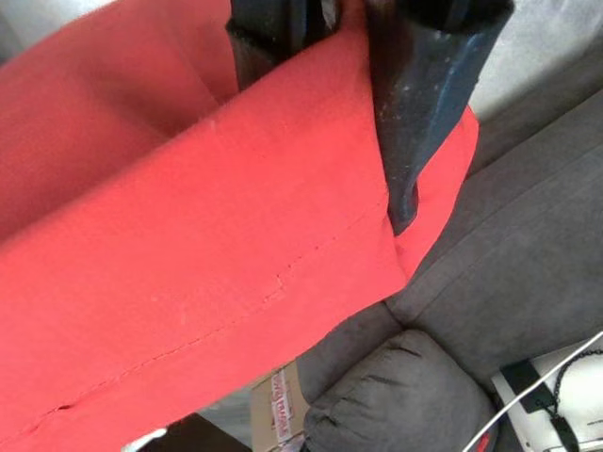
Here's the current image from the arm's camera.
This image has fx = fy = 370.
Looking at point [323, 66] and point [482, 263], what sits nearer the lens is point [323, 66].
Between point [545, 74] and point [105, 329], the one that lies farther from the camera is point [545, 74].
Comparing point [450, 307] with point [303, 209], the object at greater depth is point [450, 307].
